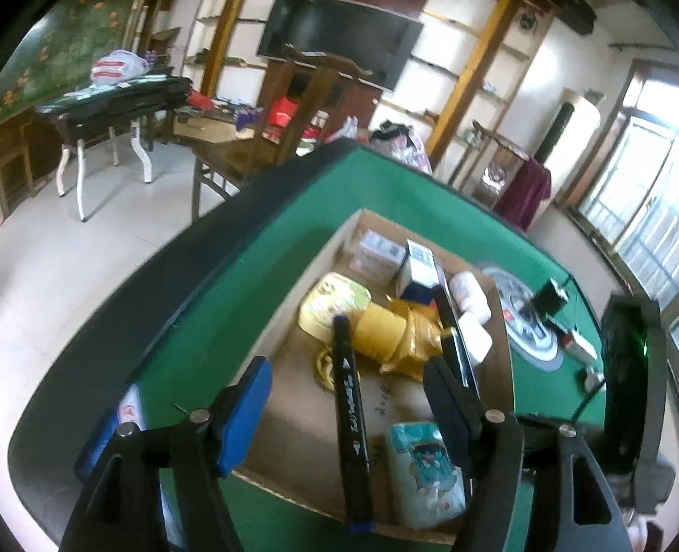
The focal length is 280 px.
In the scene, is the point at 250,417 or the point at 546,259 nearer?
the point at 250,417

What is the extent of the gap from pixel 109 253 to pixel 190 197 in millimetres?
603

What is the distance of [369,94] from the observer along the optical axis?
70.30 inches

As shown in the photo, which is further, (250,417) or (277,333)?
(277,333)

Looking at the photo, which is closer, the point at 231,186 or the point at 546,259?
the point at 546,259

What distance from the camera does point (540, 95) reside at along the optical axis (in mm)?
1311

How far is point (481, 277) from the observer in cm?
31.0

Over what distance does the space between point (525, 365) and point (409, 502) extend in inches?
9.85

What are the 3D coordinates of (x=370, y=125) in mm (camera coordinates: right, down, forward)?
(243, -1211, 1952)

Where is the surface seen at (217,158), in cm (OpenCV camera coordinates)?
(-48.1, -47.1, 93.9)

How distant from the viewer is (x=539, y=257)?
61.2cm

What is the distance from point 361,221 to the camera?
1.051 feet

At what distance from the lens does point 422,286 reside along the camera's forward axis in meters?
0.248

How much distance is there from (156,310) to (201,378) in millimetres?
63

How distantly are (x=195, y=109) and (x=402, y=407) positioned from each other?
177.5 cm

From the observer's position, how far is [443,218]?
0.491m

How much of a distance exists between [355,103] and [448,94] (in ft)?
2.410

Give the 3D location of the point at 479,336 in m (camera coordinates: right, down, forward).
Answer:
(0.138, 0.058, 0.239)

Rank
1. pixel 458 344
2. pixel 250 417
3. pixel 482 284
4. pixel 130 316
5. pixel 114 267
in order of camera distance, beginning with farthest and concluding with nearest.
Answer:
pixel 114 267, pixel 482 284, pixel 458 344, pixel 130 316, pixel 250 417

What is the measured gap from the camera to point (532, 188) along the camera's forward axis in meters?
1.030

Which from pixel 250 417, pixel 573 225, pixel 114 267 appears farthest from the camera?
pixel 573 225

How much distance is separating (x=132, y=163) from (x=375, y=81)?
1.896 metres

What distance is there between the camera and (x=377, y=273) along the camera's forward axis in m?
0.273
